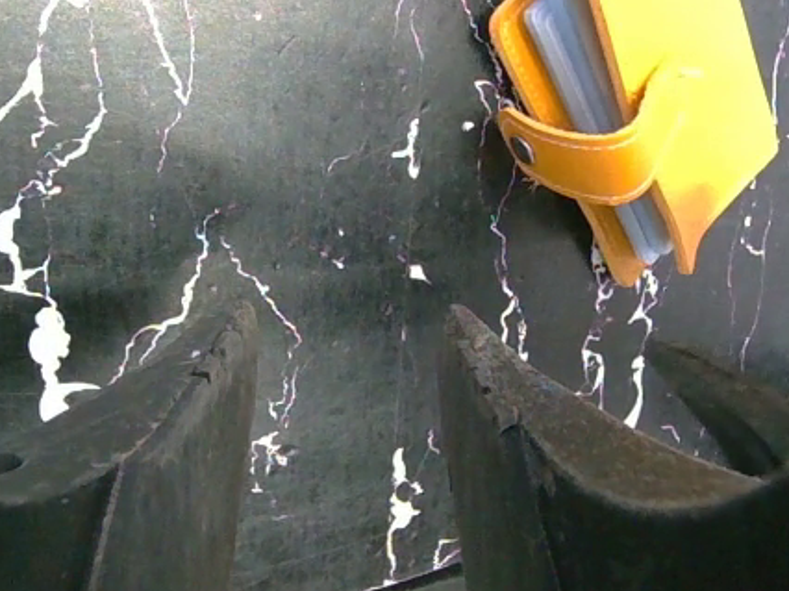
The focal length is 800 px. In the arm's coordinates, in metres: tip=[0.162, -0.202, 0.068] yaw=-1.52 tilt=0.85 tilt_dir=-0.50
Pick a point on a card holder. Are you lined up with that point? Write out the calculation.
Card holder: at (639, 130)
Where the gripper would land if lowered straight down: (233, 260)
Gap right in the image ≈ 0.092 m
Gap up in the image ≈ 0.031 m
Image right, in the arm's axes = (cos(yaw), sin(yaw)) = (cos(-1.52), sin(-1.52)) = (0.051, -0.999)
Image up, in the arm's axes = (-sin(yaw), cos(yaw)) = (0.999, 0.051)
Move = gap right * image right + gap up * image up = 0.092 * (0.051, -0.999) + 0.031 * (0.999, 0.051) = (0.036, -0.090) m
Target = tip + move = (0.162, -0.202) + (0.036, -0.090) = (0.198, -0.292) m
Distance to move = sqrt(0.036^2 + (-0.090)^2) = 0.097 m
Lined up (within 0.02 m)? 0.097 >= 0.02, so no
